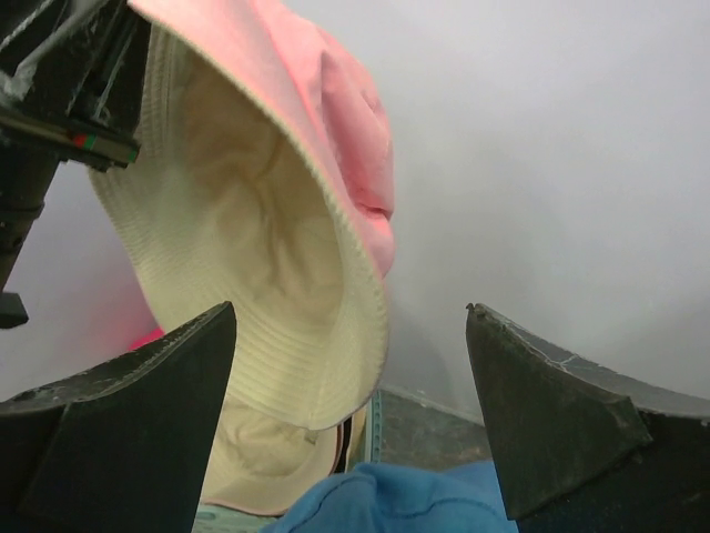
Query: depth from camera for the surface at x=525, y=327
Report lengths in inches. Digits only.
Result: 21.6
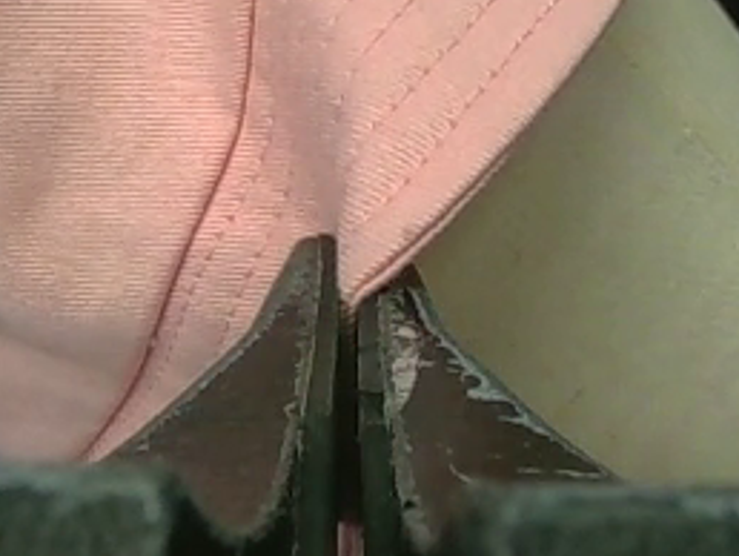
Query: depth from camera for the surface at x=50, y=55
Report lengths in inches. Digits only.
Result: 6.6
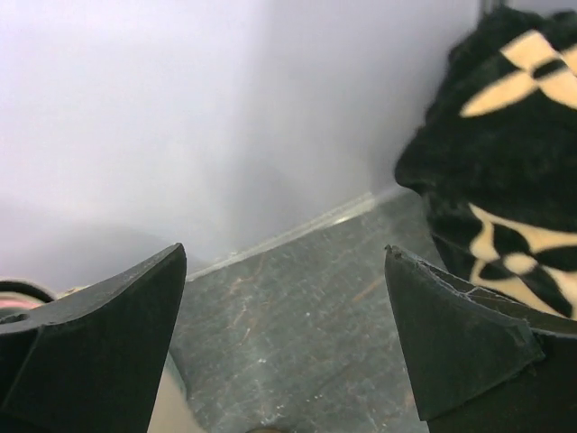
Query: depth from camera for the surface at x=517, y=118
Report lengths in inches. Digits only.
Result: 13.7
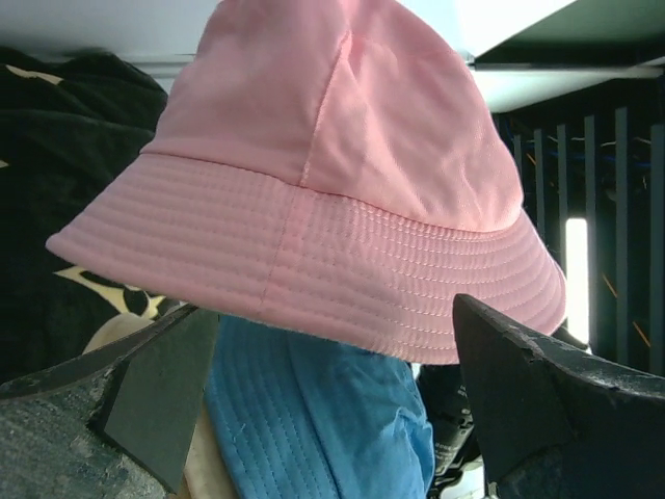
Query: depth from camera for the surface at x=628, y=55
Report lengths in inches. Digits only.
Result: 56.9
